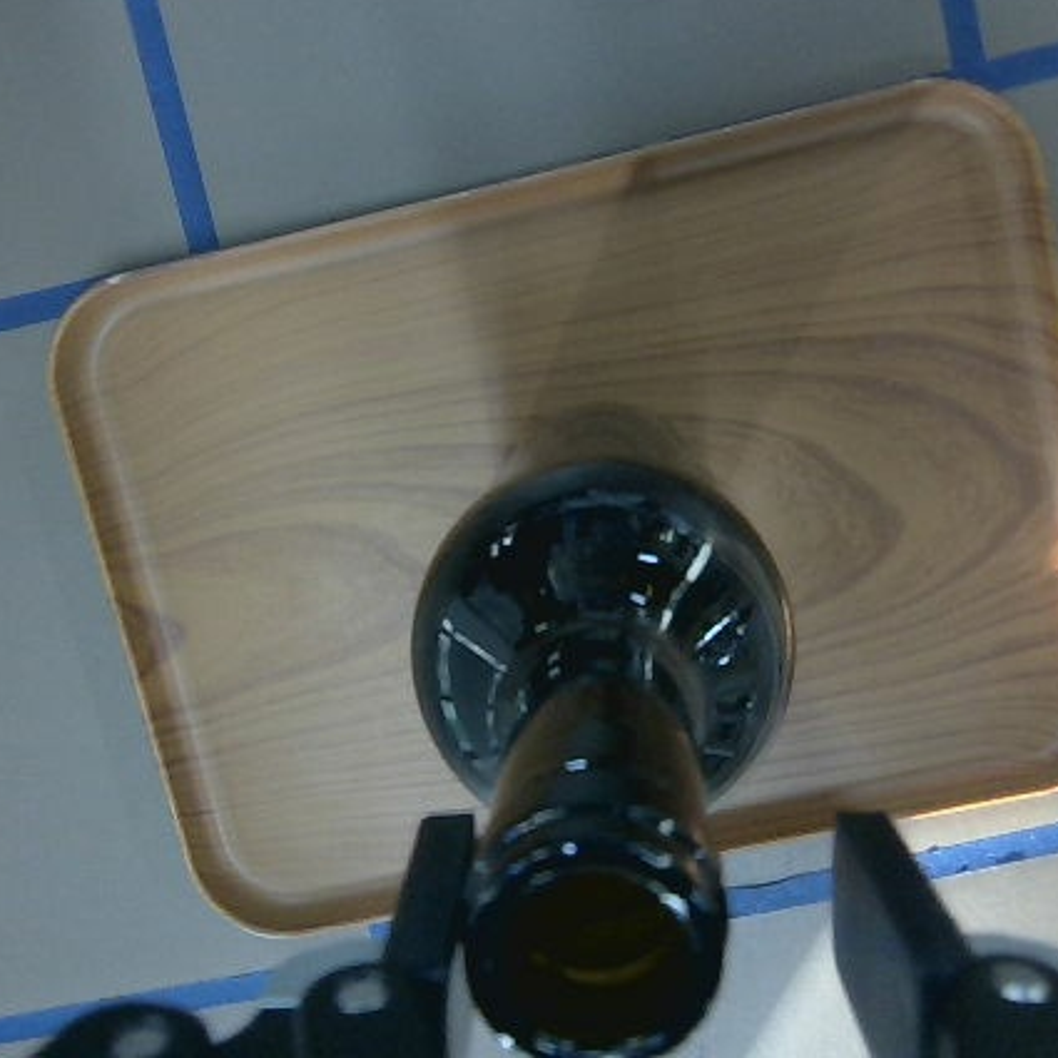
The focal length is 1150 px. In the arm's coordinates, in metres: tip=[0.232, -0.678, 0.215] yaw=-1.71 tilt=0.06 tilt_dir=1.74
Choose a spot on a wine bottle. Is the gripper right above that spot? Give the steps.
Wine bottle: pixel (598, 638)
Where the gripper would land: (643, 561)
Error right in the image ≈ -0.009 m
Error up in the image ≈ 0.028 m (measured in the arm's xy plane; from this camera angle, the point appears below the landing spot)
Image right, in the arm's axes = (cos(yaw), sin(yaw)) = (cos(-1.71), sin(-1.71)) = (-0.139, -0.990)
Image up, in the arm's axes = (-sin(yaw), cos(yaw)) = (0.990, -0.139)
Move = error right * image right + error up * image up = -0.009 * (-0.139, -0.990) + 0.028 * (0.990, -0.139) = (0.029, 0.005) m
New position = tip + move = (0.232, -0.678) + (0.029, 0.005) = (0.261, -0.673) m
Distance to move = sqrt(0.029^2 + 0.005^2) = 0.029 m
Lined up (within 0.02 m)? 0.029 >= 0.02, so no
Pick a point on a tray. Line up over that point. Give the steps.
Tray: pixel (337, 439)
Where the gripper would land: (643, 561)
Error right in the image ≈ -0.098 m
Error up in the image ≈ 0.040 m
Image right, in the arm's axes = (cos(yaw), sin(yaw)) = (cos(-1.71), sin(-1.71)) = (-0.139, -0.990)
Image up, in the arm's axes = (-sin(yaw), cos(yaw)) = (0.990, -0.139)
Move = error right * image right + error up * image up = -0.098 * (-0.139, -0.990) + 0.040 * (0.990, -0.139) = (0.053, 0.091) m
New position = tip + move = (0.232, -0.678) + (0.053, 0.091) = (0.285, -0.587) m
Distance to move = sqrt(0.053^2 + 0.091^2) = 0.105 m
Lined up to begin with (within 0.02 m)? 0.105 >= 0.02, so no
